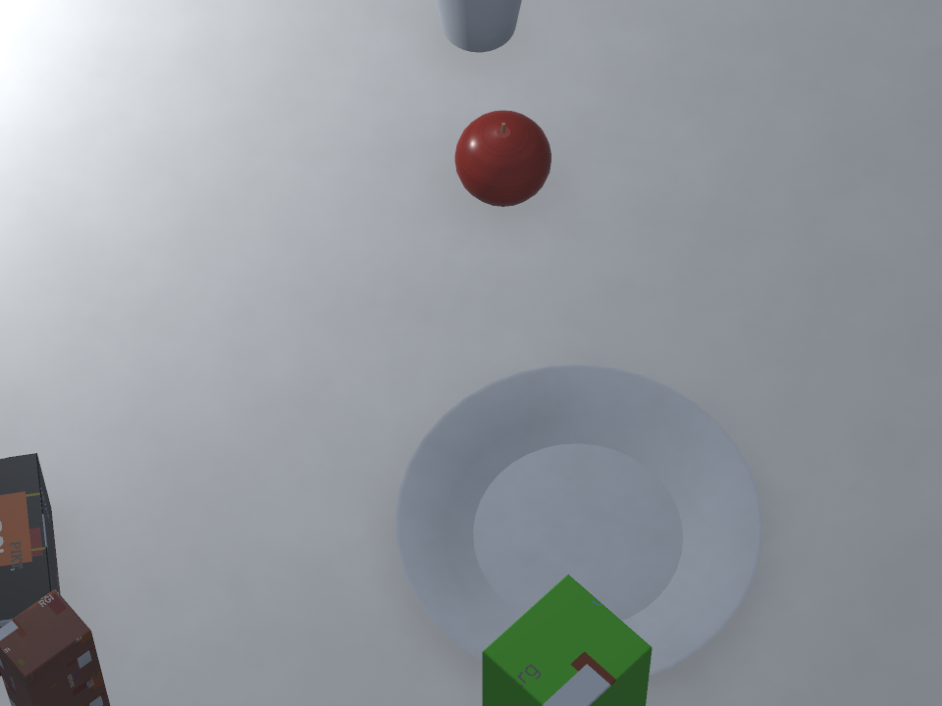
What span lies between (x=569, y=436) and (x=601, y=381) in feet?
0.149

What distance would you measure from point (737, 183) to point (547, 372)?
0.231 metres

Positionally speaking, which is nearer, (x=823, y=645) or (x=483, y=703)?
(x=483, y=703)

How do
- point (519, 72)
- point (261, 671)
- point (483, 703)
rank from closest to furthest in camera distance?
point (483, 703)
point (261, 671)
point (519, 72)

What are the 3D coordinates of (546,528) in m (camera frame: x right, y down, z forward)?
(0.052, 0.121, 2.018)

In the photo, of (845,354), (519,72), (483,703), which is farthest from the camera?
(519,72)

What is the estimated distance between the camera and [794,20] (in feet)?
7.406

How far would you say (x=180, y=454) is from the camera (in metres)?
2.055

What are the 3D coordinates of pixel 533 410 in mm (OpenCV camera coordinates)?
(44, 40, 2057)

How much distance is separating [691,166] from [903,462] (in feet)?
0.953

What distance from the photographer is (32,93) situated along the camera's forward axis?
87.49 inches

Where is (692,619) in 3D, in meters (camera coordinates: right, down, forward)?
(0.149, 0.179, 1.968)

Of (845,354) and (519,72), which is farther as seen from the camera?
(519,72)

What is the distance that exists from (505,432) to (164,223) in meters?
0.313

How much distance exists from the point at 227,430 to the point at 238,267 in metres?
0.139

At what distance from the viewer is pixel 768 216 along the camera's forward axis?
2.160m

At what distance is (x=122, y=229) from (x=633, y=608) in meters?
0.484

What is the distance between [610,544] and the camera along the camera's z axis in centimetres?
201.1

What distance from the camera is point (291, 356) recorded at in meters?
2.097

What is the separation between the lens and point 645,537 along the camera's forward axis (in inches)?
79.28

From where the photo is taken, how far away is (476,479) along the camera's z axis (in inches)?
80.13

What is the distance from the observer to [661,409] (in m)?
2.052
